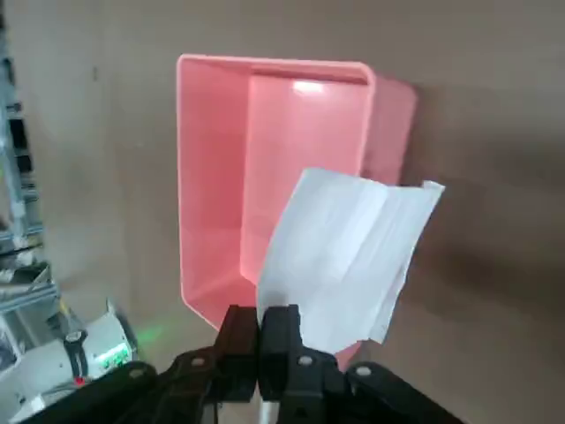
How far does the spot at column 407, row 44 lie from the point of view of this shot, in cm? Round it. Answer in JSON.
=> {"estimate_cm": 31}
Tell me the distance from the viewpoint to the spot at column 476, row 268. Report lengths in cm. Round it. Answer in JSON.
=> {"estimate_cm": 31}
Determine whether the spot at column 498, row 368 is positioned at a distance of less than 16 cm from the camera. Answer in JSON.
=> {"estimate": false}
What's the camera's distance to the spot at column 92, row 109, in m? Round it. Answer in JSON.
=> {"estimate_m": 0.80}
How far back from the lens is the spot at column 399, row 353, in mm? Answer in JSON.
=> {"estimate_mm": 381}
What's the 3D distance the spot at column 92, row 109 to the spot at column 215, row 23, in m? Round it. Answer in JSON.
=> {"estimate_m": 0.49}
